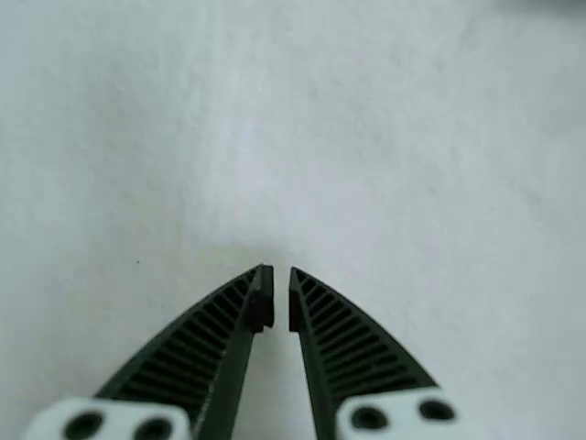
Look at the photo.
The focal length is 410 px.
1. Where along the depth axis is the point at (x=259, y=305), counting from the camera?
In camera coordinates, the point at (x=259, y=305) has a depth of 11.7 centimeters.
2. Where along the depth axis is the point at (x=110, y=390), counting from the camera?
In camera coordinates, the point at (x=110, y=390) has a depth of 8.0 centimeters.
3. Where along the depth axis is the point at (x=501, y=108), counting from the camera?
In camera coordinates, the point at (x=501, y=108) has a depth of 13.6 centimeters.
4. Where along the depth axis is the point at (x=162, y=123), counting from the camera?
In camera coordinates, the point at (x=162, y=123) has a depth of 16.0 centimeters.
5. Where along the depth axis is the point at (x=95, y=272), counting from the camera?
In camera coordinates, the point at (x=95, y=272) has a depth of 15.7 centimeters.
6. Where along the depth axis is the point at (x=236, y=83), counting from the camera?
In camera coordinates, the point at (x=236, y=83) has a depth of 15.5 centimeters.
